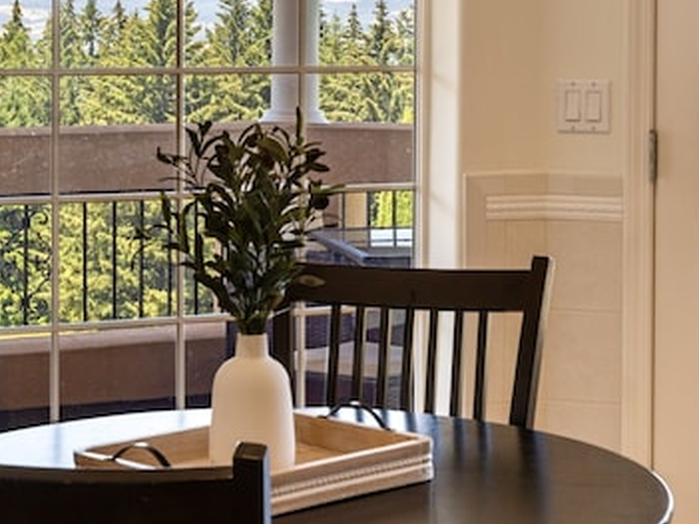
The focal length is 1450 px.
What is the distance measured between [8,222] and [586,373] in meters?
1.42

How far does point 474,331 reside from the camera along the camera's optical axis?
11.6ft

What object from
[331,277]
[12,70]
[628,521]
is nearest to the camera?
[628,521]

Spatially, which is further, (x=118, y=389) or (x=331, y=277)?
(x=118, y=389)

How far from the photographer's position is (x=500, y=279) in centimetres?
259

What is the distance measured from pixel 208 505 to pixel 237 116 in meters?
2.32

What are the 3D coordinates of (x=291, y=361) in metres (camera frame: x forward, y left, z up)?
(3.53, 0.14, -0.24)

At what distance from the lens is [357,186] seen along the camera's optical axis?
11.8 feet

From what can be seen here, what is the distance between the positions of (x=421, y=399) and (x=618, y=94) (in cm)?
95

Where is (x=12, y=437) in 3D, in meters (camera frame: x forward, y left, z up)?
(2.16, 0.50, -0.26)

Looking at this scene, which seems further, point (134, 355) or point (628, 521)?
point (134, 355)

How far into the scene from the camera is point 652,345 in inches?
137

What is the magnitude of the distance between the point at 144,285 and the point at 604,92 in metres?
1.19

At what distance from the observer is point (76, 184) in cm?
336

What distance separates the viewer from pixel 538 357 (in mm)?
2568

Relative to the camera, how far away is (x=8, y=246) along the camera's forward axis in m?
3.31

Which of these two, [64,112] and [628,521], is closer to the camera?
[628,521]

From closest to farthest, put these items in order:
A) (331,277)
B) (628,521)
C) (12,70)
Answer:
(628,521) < (331,277) < (12,70)

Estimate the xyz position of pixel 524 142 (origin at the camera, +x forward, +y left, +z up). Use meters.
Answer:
(3.59, -0.43, 0.30)

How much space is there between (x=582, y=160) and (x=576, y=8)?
369 mm

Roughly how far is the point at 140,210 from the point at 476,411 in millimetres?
1152

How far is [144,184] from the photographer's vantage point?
3.41m

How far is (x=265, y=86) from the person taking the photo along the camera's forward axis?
3532mm
